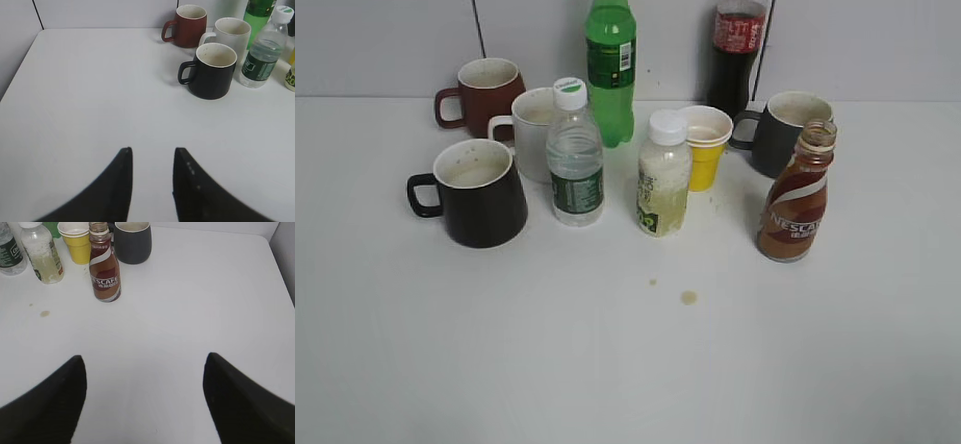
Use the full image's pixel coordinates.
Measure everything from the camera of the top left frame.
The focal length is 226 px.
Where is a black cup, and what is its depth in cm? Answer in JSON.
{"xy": [213, 71], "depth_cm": 43.1}
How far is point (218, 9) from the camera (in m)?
0.66
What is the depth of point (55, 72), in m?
0.54
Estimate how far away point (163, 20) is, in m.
0.67
